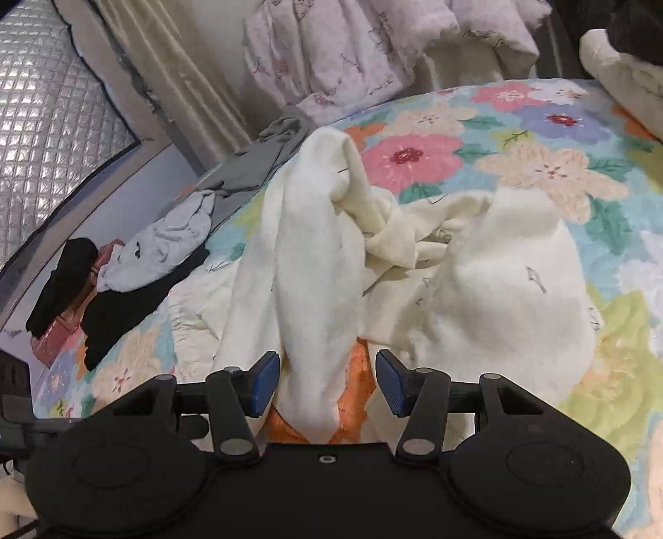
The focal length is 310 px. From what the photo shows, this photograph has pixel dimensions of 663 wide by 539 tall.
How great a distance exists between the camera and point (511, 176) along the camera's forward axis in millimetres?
263

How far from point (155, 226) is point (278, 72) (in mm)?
615

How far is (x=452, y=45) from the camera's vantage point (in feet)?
1.935

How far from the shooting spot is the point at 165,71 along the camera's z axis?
0.839m

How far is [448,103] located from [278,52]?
584mm

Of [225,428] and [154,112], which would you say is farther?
[154,112]

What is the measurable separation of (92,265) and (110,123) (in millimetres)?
654

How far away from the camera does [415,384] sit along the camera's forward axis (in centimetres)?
9.0

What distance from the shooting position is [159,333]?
35.8cm

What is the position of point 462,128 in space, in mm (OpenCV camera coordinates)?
(199, -231, 374)

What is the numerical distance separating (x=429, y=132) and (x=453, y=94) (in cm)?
20.0

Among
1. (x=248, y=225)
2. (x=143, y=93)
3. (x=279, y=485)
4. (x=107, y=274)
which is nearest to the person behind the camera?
(x=279, y=485)

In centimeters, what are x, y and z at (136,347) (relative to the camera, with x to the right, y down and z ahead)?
(-25.9, 8.2, 36.3)

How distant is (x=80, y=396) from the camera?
13.95 inches

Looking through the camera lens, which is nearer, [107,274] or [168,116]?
[107,274]

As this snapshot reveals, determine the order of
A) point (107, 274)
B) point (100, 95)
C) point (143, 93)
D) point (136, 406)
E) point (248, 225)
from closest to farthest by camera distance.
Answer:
point (136, 406) < point (248, 225) < point (107, 274) < point (100, 95) < point (143, 93)

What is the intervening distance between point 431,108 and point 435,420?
56.3cm

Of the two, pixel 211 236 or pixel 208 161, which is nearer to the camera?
pixel 211 236

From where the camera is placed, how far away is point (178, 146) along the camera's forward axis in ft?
3.865

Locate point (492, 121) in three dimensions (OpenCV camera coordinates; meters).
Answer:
(0.246, -0.244, 0.358)

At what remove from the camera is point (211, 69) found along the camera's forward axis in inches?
40.66

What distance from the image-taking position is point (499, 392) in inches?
3.05

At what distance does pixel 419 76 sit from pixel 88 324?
1.005m
